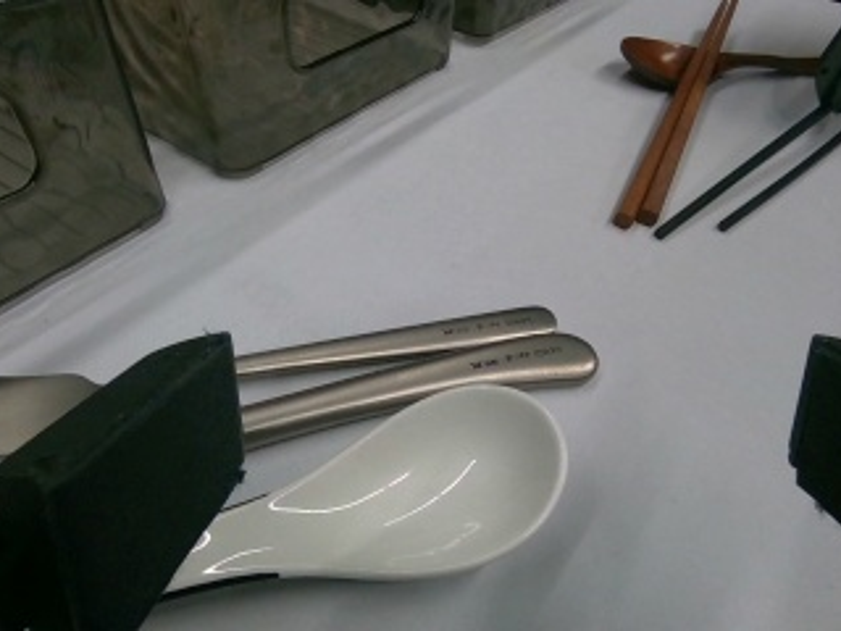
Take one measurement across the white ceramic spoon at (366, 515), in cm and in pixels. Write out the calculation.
Physical size ≈ 3.2 cm
Edges: (336, 455), (397, 577)
Size in the image = √((397 − 336)² + (577 − 455)²) = 136 px
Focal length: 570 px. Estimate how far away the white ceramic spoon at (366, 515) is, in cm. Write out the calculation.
Depth = focal length × physical size ÷ size in the image = 570 × 3.2 ÷ 136 = 13.4 cm
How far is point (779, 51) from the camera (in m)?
0.373
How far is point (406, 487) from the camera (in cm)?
13.5
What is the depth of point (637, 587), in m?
0.136
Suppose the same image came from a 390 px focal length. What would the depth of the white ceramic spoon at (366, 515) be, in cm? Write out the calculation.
Depth = focal length × physical size ÷ size in the image = 390 × 3.2 ÷ 136 = 9.2 cm
